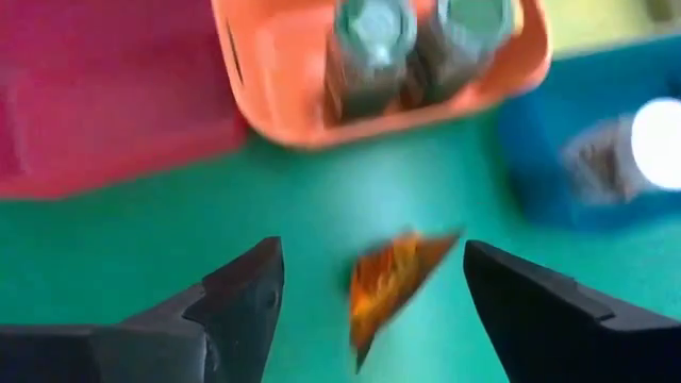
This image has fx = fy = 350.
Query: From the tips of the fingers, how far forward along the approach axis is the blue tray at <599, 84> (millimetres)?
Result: 222 mm.
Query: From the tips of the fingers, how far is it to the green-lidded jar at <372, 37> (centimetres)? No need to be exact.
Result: 12 cm.
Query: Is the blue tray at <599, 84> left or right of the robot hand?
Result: Right.
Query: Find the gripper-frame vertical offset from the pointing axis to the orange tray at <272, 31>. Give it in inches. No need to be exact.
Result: Up: 3 in.
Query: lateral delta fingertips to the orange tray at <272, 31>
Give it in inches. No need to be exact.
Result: Left: 3 in.
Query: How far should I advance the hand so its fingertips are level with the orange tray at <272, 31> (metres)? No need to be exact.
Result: 0.22 m.
